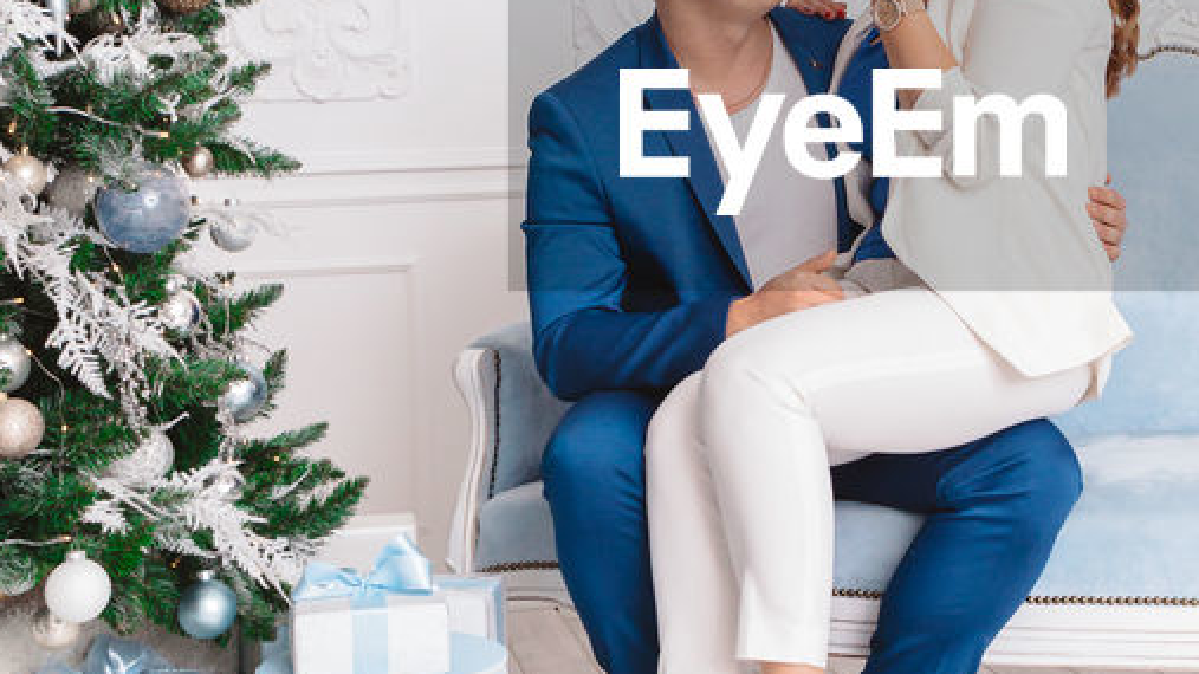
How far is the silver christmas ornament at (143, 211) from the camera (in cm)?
211.1
